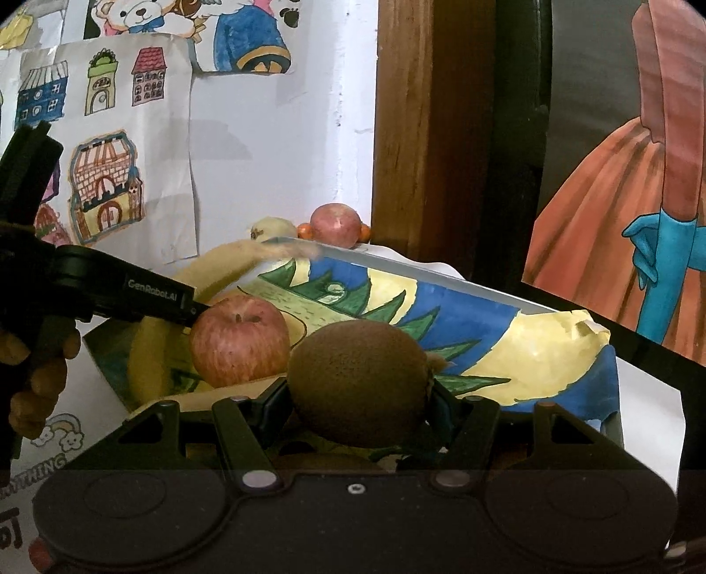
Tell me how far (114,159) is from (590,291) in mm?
691

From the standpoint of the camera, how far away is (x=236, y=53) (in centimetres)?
27.0

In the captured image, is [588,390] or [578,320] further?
[578,320]

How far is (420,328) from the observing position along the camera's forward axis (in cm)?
27.8

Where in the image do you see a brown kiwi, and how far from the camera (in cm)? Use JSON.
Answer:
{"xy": [357, 379], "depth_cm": 10.9}

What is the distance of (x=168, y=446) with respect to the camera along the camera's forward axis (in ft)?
0.197

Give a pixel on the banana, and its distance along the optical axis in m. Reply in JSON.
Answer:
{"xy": [149, 348], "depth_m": 0.176}

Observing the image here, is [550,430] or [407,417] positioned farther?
[407,417]

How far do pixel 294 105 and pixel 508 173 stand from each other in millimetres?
362

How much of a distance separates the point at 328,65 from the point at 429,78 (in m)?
0.147

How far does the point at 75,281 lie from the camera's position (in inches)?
4.08

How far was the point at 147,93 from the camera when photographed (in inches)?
8.84

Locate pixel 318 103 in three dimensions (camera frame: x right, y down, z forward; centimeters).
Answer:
(-5.2, -27.1, 38.3)

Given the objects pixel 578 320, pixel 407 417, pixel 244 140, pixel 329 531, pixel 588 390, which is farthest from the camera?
pixel 244 140

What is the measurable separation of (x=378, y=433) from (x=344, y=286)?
232mm

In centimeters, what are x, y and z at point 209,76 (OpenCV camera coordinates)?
(-15.7, -24.4, 26.4)

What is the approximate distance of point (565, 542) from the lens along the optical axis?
33 mm

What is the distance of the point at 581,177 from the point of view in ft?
1.328

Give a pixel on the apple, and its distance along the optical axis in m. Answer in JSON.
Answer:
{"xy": [238, 342], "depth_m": 0.179}

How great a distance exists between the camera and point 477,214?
52.6cm
